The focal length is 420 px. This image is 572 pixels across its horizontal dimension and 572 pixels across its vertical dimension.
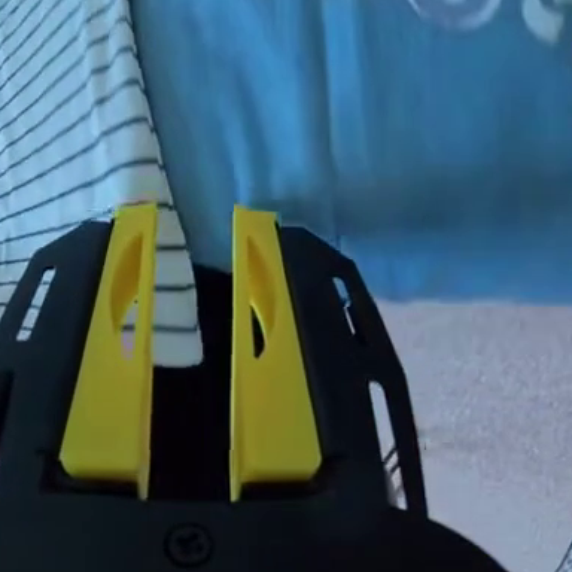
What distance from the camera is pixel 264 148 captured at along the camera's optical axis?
0.21 meters

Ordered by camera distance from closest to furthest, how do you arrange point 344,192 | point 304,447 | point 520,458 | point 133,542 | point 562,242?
1. point 133,542
2. point 304,447
3. point 562,242
4. point 344,192
5. point 520,458

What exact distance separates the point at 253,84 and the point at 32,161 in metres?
0.27

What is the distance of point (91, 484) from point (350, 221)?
0.17 meters

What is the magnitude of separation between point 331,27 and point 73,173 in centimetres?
23.8

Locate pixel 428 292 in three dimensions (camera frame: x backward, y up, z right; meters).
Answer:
(-0.190, -0.004, 0.065)

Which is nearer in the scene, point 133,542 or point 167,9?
point 133,542

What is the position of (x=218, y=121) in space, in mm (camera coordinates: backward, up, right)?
(-228, 96, -38)

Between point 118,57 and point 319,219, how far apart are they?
0.601 ft

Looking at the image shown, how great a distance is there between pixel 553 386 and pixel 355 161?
823mm

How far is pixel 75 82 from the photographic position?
0.28 m

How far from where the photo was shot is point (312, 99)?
0.19 meters

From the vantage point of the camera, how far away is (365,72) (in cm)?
17.3

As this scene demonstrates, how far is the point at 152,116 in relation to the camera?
254mm

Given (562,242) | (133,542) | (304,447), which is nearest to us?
(133,542)

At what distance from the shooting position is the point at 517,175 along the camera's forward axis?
150 millimetres

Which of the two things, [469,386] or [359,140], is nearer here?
[359,140]

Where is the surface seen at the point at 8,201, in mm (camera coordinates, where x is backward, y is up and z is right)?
(-386, 88, -307)

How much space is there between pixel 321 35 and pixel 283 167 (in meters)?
0.07

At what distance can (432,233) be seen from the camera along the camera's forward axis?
178mm

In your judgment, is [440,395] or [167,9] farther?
[440,395]

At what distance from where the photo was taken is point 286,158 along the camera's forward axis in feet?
0.69

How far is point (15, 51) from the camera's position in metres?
0.34
